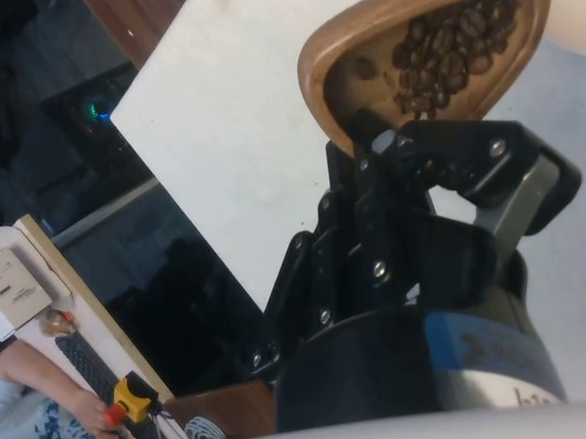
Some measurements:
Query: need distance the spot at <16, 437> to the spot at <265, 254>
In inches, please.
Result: 53.3 inches
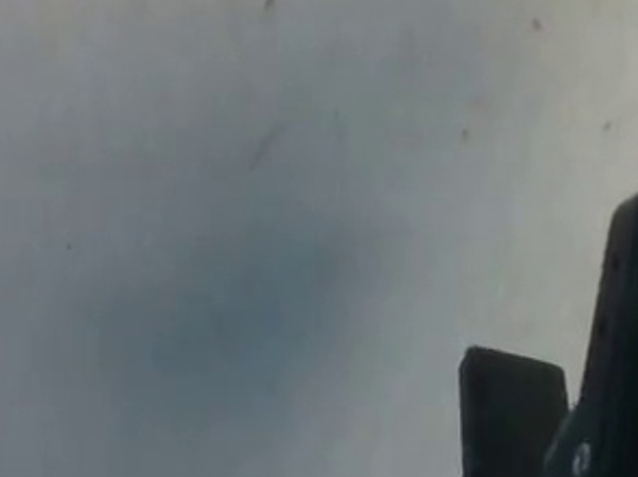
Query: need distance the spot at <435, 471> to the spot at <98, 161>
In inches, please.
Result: 5.2 inches
